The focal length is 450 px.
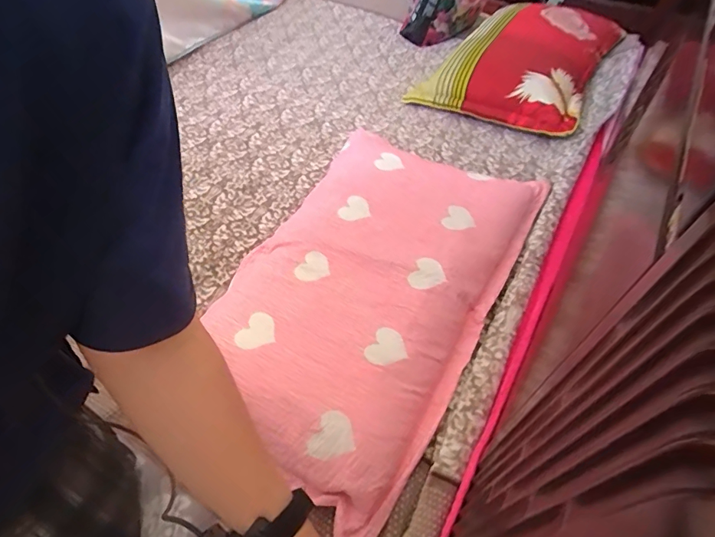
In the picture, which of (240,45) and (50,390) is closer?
(50,390)

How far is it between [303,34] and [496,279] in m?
1.078

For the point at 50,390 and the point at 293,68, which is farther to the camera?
the point at 293,68

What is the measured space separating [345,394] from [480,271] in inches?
13.03

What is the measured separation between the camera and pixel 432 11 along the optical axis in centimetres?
138.4

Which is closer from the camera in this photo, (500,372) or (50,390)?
(50,390)

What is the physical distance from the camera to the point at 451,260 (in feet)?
2.528

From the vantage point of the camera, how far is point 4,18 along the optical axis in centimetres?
16.4

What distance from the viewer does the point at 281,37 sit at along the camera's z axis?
142.2 cm

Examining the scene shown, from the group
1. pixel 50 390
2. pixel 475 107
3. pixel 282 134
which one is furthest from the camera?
pixel 475 107

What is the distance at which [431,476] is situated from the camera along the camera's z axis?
60.0cm

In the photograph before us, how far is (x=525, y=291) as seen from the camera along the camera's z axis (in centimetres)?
77.9

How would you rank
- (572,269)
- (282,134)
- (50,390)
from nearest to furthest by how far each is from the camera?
(50,390) < (572,269) < (282,134)

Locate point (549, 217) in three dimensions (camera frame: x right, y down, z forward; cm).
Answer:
(37.0, -9.9, 87.8)

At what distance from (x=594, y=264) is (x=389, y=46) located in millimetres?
957

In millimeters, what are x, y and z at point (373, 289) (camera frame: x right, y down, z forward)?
(26, 34, 739)

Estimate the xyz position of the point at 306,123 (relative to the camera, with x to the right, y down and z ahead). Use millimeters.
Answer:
(-132, -373, 1138)

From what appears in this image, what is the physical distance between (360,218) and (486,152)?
458 mm

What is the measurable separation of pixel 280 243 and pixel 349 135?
1.395 feet

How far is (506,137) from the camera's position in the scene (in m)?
1.141

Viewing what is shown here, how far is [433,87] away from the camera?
129.9 centimetres

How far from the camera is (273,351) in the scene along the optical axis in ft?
2.148

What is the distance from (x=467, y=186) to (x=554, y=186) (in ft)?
0.622
